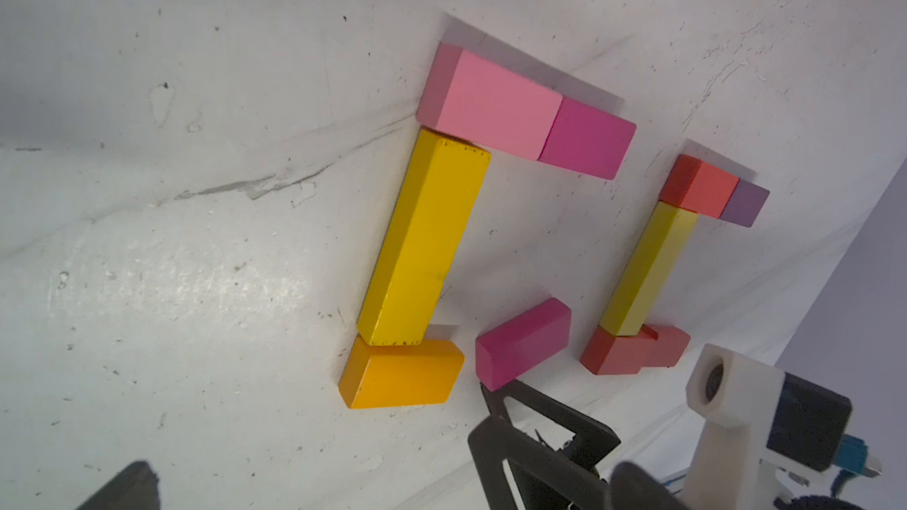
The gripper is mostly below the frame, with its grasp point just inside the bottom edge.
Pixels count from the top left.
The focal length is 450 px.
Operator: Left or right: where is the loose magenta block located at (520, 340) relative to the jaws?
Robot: Right
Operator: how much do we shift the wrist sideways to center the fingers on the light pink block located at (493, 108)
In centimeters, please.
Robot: 4.2 centimeters to the right
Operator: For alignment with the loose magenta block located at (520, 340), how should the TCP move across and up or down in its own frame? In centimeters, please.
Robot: 7.6 centimeters to the right and 7.9 centimeters down
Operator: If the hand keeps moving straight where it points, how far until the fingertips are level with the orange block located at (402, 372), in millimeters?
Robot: 102 millimeters
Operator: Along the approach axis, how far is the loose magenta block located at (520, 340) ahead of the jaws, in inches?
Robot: 5.5 inches
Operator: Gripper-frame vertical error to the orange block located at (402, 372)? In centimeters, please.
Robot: 6.5 centimeters down
